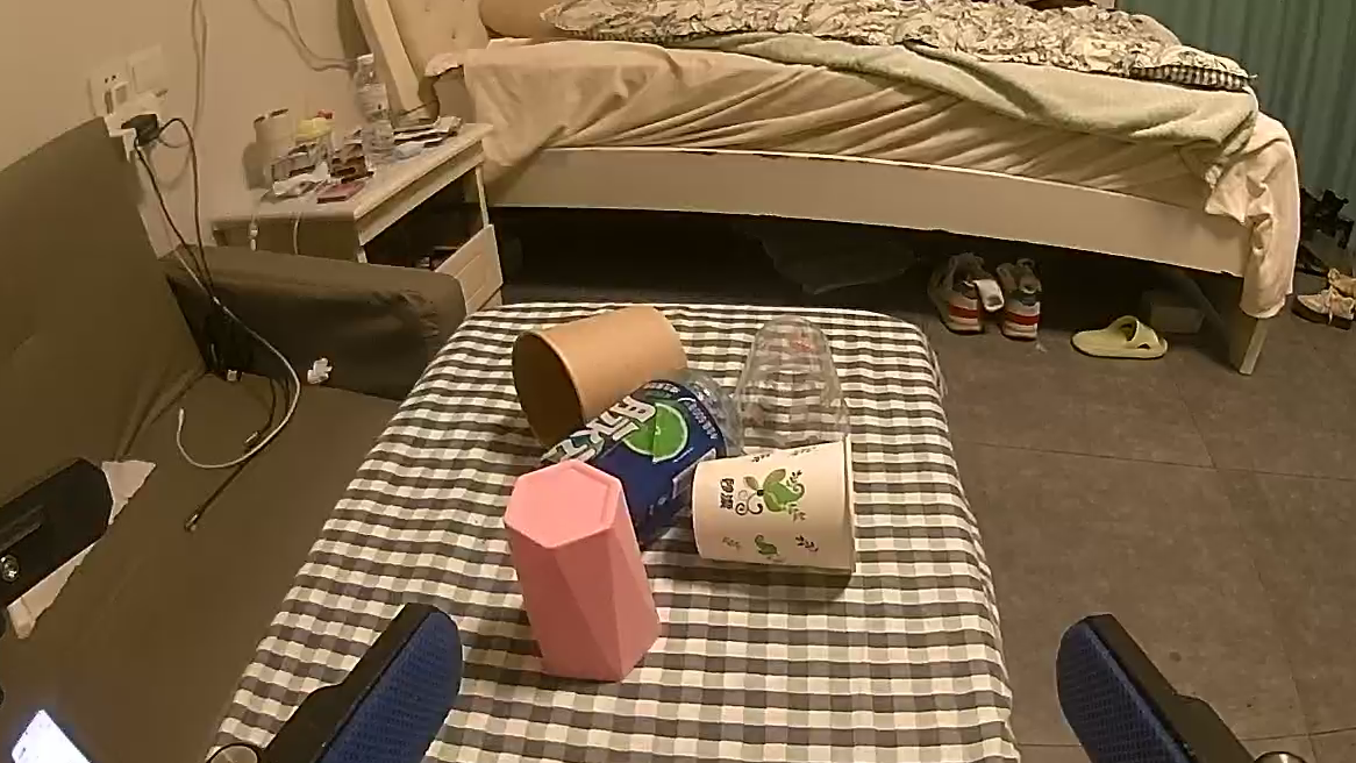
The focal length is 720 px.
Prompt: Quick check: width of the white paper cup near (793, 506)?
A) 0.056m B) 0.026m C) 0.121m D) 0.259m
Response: A

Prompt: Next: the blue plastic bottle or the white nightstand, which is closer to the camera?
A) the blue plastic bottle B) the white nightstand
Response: A

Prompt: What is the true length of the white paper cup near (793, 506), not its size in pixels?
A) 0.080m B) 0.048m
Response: A

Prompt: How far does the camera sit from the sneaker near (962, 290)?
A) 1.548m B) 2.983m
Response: A

